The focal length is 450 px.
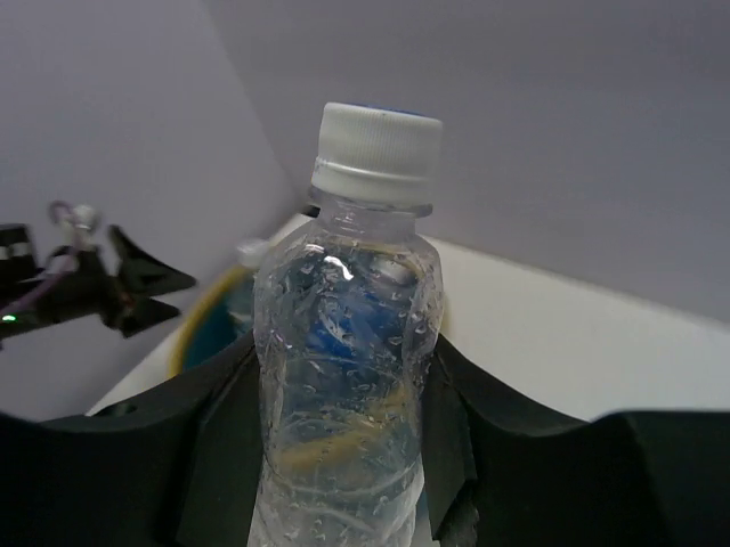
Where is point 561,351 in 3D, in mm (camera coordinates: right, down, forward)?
(264, 96, 597)

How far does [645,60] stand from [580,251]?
0.874 ft

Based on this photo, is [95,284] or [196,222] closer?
[95,284]

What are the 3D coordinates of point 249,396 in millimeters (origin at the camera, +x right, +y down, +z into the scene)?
(-27, 27, 104)

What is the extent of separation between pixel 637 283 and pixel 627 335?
7.3 centimetres

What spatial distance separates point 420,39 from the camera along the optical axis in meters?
0.552

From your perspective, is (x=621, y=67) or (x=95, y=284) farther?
(x=95, y=284)

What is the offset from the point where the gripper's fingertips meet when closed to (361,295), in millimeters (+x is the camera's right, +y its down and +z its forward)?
(5, -12, -31)

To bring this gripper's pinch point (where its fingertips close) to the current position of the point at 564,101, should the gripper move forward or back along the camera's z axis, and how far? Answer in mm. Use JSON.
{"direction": "forward", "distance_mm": 342}

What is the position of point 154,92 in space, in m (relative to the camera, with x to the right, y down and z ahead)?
(-0.358, -0.319, 0.751)

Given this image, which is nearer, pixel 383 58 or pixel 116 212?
pixel 383 58

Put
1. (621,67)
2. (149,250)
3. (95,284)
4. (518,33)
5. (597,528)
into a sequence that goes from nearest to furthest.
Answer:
1. (597,528)
2. (621,67)
3. (518,33)
4. (95,284)
5. (149,250)

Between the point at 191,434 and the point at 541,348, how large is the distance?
60.7 cm

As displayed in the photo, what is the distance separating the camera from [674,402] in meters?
0.510

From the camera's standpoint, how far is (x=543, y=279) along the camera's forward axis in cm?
68.7

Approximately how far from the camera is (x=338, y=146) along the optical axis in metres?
0.110

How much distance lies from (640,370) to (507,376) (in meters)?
0.160

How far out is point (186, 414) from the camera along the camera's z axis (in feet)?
0.236

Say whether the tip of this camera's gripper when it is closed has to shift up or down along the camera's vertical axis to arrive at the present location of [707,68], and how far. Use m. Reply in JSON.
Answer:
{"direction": "up", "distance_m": 0.203}

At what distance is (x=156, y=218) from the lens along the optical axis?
32.23 inches

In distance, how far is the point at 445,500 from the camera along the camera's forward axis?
0.083 m

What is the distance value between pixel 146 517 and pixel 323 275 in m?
0.070

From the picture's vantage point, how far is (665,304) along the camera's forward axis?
58.7 centimetres

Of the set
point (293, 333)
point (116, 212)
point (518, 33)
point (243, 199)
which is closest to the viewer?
point (293, 333)

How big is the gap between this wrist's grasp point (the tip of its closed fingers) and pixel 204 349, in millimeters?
319

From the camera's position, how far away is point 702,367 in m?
0.529

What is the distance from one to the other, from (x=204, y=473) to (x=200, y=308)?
388 millimetres
